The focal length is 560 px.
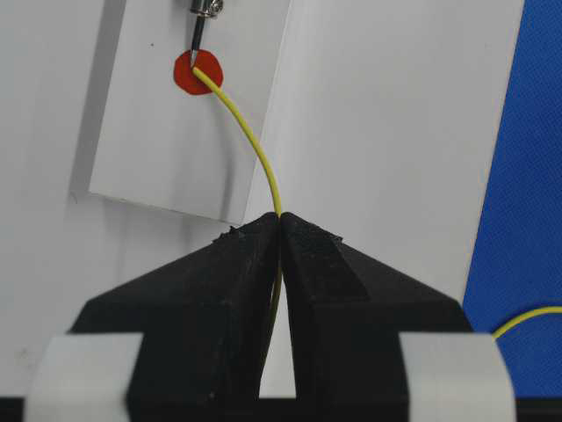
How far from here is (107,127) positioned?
192 millimetres

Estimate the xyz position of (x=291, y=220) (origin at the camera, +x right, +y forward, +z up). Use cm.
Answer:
(0.6, 15.5, -0.4)

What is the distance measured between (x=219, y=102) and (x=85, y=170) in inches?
2.34

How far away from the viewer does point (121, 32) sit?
18.9cm

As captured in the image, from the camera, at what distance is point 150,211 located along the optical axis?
0.213 metres

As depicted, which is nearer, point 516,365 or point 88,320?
point 88,320

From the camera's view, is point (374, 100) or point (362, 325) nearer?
point (362, 325)

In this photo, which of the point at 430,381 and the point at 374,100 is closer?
the point at 430,381

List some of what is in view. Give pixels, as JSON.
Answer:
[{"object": "thin yellow solder", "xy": [257, 149]}]

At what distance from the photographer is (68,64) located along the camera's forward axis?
20.7 centimetres

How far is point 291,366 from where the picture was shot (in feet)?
0.730

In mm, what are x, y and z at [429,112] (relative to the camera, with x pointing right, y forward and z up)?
(62, 220, 37)

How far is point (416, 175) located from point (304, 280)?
0.453 feet

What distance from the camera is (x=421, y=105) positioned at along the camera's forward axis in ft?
0.719

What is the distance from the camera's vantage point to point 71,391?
0.063 meters

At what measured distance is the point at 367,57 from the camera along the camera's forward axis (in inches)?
8.54

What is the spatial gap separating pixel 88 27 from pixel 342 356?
18.0 cm

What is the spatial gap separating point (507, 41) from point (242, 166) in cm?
11.8
